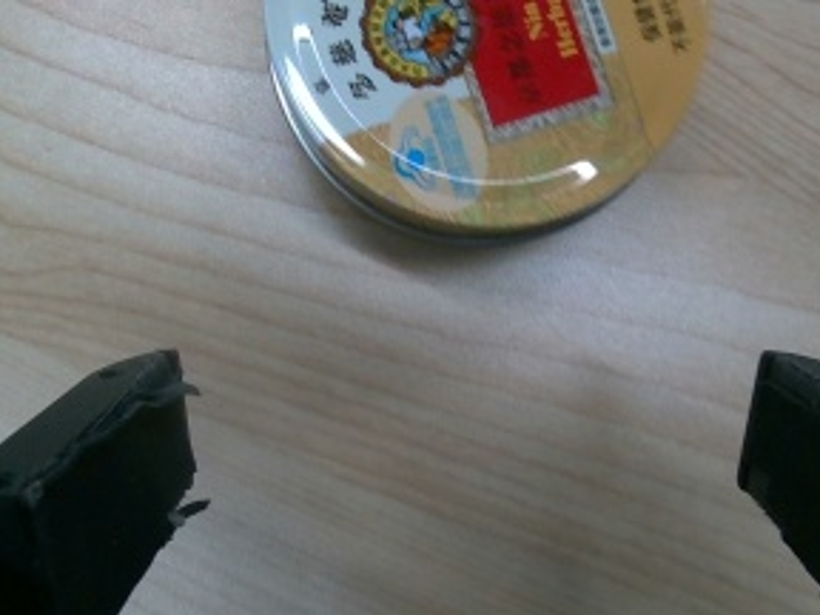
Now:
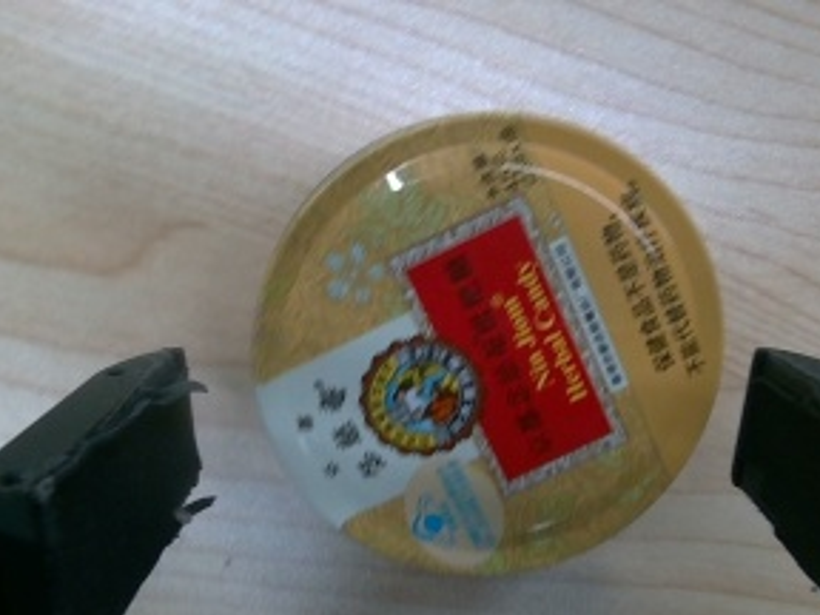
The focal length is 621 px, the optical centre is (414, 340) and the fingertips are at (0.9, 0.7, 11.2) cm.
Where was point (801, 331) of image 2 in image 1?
[780, 126]
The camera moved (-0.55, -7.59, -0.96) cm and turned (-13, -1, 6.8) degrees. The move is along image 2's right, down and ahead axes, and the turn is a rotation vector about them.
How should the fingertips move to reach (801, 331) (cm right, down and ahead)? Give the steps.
In image 1: (780, 126)
Lens distortion: small
Without the rotation = (780, 126) rotated by (13, 1, -6.8) degrees = (801, -103)
Parallax in y = -103 - 331 = -434 px
Pixels from centre = -103 - 340 = -443 px
Depth = (focal length × move down - pixels from centre × move ahead) / parallax = (621 × (-7.59) - (-443) × (-0.96)) / (-434) = (-4713.39 - 425.28) / (-434) = -5138.67 / (-434) = 11.8 cm
Right of the camera = (x - centre x) × depth / focal length = (801 - 414) × 11.8 / 621 = 7.4 cm
Down from the camera = (y - centre y) × depth / focal length = (331 - 340) × 11.8 / 621 = -0.2 cm
From the fingertips = (right, down, depth) - fingertips = (7.4, -0.2, 11.8) - (0.9, 0.7, 11.2) = (6.5, -0.9, 0.6) cm
Would closing now pinch that exact spot? no
